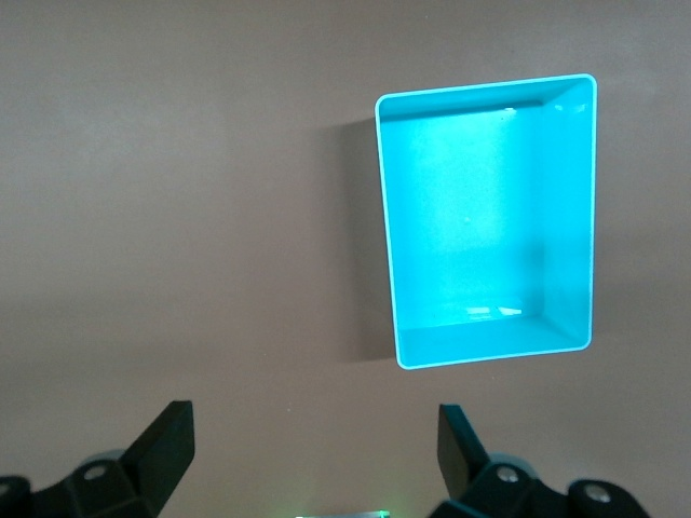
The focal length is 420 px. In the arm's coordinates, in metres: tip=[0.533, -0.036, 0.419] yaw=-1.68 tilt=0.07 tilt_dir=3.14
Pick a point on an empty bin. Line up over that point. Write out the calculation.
Empty bin: at (491, 344)
Where the gripper would land: (334, 246)
Gap right in the image ≈ 0.201 m
Gap up in the image ≈ -0.121 m
Image right, in the arm's axes = (cos(yaw), sin(yaw)) = (cos(-1.68), sin(-1.68)) = (-0.109, -0.994)
Image up, in the arm's axes = (-sin(yaw), cos(yaw)) = (0.994, -0.109)
Move = gap right × image right + gap up × image up = 0.201 × (-0.109, -0.994) + (-0.121) × (0.994, -0.109) = (-0.142, -0.187) m
Target = tip + move = (0.533, -0.036) + (-0.142, -0.187) = (0.391, -0.223) m
Length of the move = √((-0.142)² + (-0.187)²) = 0.235 m
Lined up to begin with (within 0.02 m)? 0.235 ≥ 0.02, so no
